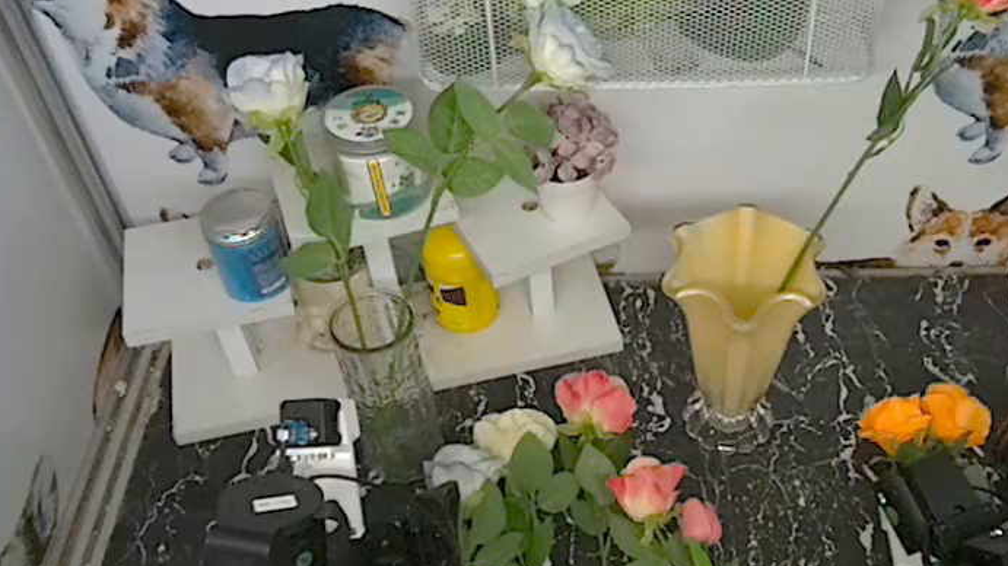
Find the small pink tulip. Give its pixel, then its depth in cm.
(703, 525), 99.5 cm
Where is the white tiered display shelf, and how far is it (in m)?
(235, 361), 1.124 m
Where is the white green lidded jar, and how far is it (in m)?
(377, 183), 0.935 m
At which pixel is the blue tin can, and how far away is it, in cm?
(248, 228), 95.4 cm
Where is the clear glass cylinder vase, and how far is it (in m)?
(384, 372), 0.989 m
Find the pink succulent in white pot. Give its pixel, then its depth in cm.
(566, 175), 100.7 cm
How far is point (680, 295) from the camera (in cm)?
92.8
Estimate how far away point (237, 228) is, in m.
0.950
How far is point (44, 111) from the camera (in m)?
1.060
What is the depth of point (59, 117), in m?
1.066
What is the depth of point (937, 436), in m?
1.066
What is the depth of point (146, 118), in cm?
110.4
